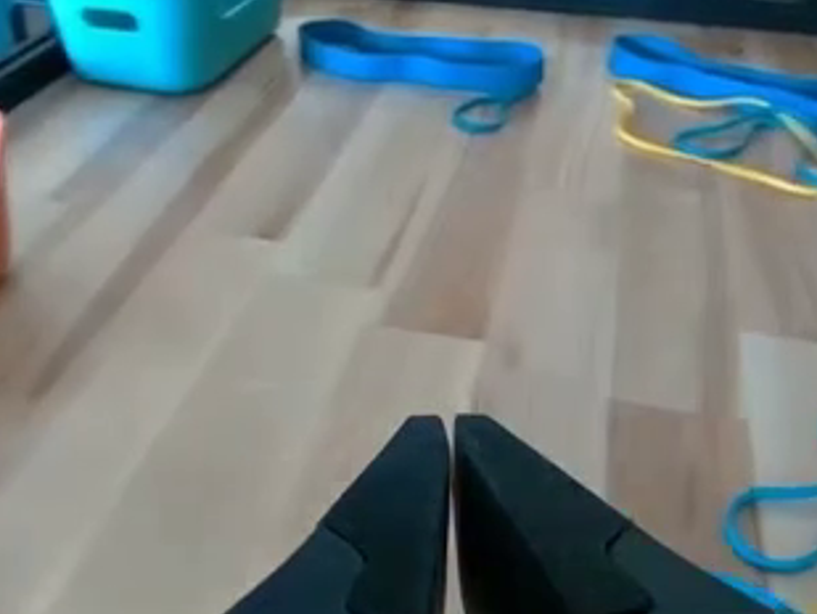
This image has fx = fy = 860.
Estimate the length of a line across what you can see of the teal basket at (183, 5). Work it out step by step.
Real span ~ 13.5 cm
Opposite edges: (48, 5), (278, 5)
Apparent span = 278 - 48 = 230 px
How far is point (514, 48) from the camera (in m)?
0.489
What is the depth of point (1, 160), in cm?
30.2
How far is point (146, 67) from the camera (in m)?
0.459
